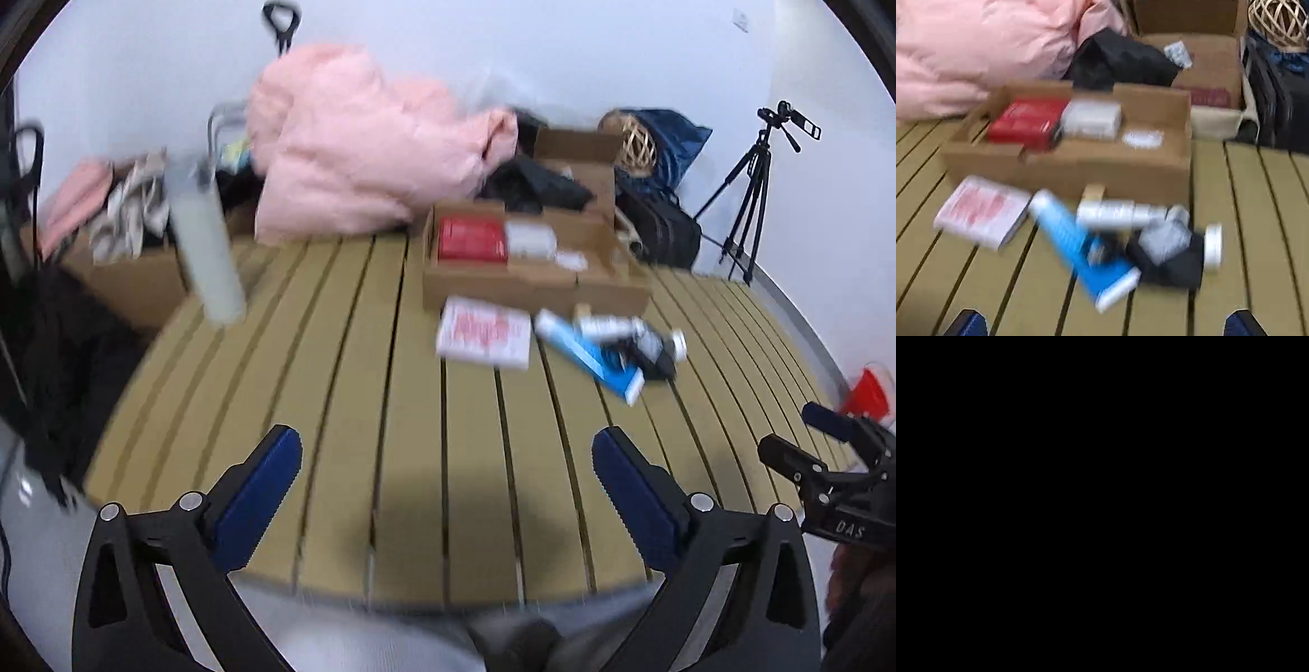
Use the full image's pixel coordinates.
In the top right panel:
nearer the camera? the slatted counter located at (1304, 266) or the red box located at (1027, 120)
Should be the slatted counter.
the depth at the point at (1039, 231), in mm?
Roughly 360 millimetres from the viewpoint.
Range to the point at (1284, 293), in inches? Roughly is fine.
It's 11 inches away.
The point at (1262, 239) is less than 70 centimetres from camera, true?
Yes
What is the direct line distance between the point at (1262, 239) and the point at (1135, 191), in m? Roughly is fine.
approx 0.16 metres
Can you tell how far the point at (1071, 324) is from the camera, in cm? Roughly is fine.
Maybe 27 centimetres.
